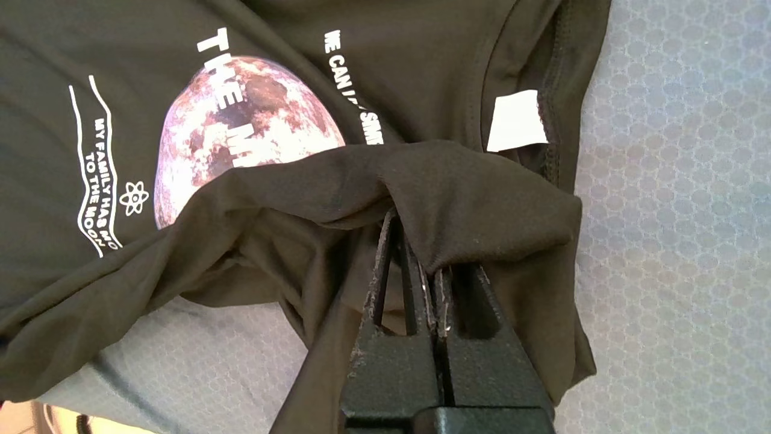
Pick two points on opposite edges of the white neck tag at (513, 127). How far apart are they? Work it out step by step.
Actual size: about 2.5 cm
Opposite edges: (509, 95), (517, 147)
Size in pixels = sqrt((517 - 509)^2 + (147 - 95)^2) = 53 px
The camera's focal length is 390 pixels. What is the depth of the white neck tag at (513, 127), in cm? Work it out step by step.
Depth = focal length * actual size / size in pixels = 390 * 2.5 / 53 = 18.4 cm
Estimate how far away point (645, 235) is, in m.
0.17
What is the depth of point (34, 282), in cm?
27.6
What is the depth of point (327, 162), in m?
0.15
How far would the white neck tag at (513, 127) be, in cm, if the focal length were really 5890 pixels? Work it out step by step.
Depth = focal length * actual size / size in pixels = 5890 * 2.5 / 53 = 277.8 cm
